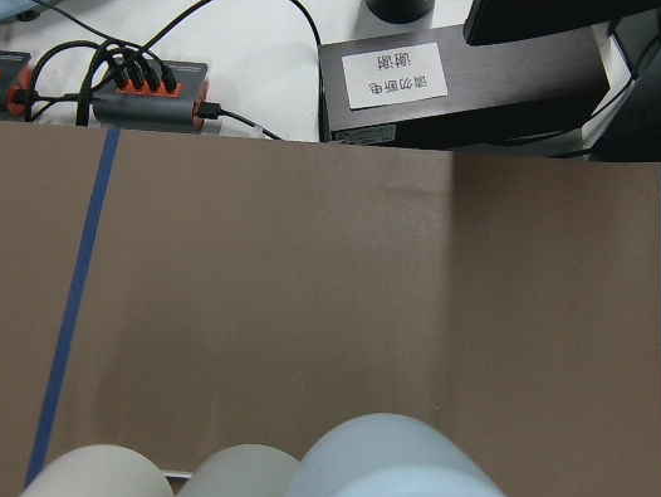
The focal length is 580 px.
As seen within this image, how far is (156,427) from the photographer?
0.380 metres

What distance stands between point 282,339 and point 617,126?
0.332m

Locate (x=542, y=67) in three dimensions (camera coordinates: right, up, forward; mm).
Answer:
(172, 147, 465)

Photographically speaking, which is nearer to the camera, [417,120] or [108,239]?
[108,239]

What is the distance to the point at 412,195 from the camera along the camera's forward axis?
0.407 metres

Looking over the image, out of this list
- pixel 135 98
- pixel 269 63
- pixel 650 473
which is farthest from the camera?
pixel 269 63

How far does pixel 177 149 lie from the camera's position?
1.410ft

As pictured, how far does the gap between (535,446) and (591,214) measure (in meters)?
0.160

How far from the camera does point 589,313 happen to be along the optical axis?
37.8 cm

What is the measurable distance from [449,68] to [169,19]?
0.958 ft

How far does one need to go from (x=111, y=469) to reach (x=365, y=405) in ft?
0.533

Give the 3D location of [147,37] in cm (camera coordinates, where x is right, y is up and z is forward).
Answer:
(-17.9, 20.8, 57.8)

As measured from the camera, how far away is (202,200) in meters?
0.418

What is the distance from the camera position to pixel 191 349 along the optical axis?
0.392 m

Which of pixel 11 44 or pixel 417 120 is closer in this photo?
pixel 417 120

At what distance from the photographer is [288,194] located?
1.360 ft

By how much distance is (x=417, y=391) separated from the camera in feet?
1.224

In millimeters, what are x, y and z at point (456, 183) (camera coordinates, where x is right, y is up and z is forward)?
(89, 46, 407)

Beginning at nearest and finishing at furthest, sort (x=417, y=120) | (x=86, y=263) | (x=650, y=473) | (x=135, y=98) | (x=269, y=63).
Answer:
(x=650, y=473), (x=86, y=263), (x=417, y=120), (x=135, y=98), (x=269, y=63)

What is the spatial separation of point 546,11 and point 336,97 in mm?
170

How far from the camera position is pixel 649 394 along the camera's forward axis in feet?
1.186

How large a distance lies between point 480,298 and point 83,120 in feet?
1.154
